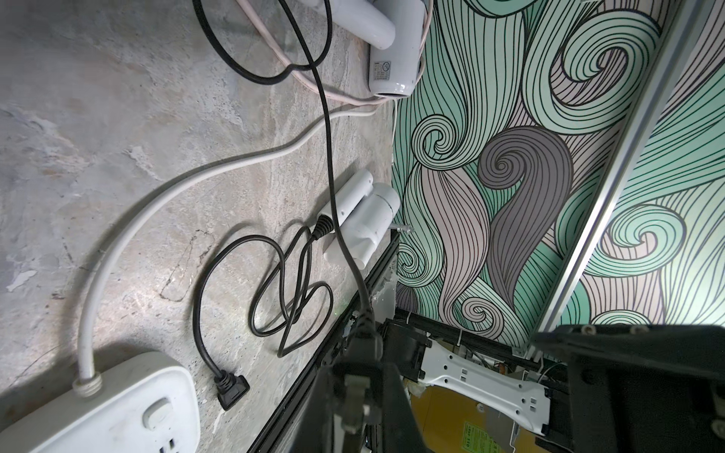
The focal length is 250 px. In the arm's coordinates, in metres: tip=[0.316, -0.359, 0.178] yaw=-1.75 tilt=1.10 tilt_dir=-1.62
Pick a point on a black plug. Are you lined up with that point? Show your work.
Black plug: at (232, 385)
Where the gripper would land if lowered straight down: (357, 374)
Gap right in the picture ≈ 0.040 m (as if seen from straight overhead; perspective puts the point's pixel left of the landing spot)
Gap up in the picture ≈ -0.129 m
Picture right, in the arm's axes = (cos(yaw), sin(yaw)) = (cos(-1.75), sin(-1.75)) = (-0.178, -0.984)
Picture up, in the arm's axes = (-sin(yaw), cos(yaw)) = (0.984, -0.178)
Move = gap right × picture right + gap up × picture up = 0.040 × (-0.178, -0.984) + (-0.129) × (0.984, -0.178) = (-0.134, -0.016) m
Goal = tip + move = (0.316, -0.359) + (-0.134, -0.016) = (0.182, -0.375) m
Length of the move = √((-0.134)² + (-0.016)²) = 0.135 m
Lined up (within 0.02 m)? 0.135 ≥ 0.02, so no
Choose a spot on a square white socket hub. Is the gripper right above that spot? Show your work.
Square white socket hub: at (139, 416)
Where the gripper would land if lowered straight down: (357, 374)
Gap right in the picture ≈ -0.027 m
Gap up in the picture ≈ -0.078 m
Picture right, in the arm's axes = (cos(yaw), sin(yaw)) = (cos(-1.75), sin(-1.75)) = (-0.178, -0.984)
Picture up, in the arm's axes = (-sin(yaw), cos(yaw)) = (0.984, -0.178)
Move = gap right × picture right + gap up × picture up = -0.027 × (-0.178, -0.984) + (-0.078) × (0.984, -0.178) = (-0.072, 0.040) m
Goal = tip + move = (0.316, -0.359) + (-0.072, 0.040) = (0.244, -0.319) m
Length of the move = √((-0.072)² + 0.040²) = 0.082 m
Lined up (within 0.02 m)? 0.082 ≥ 0.02, so no
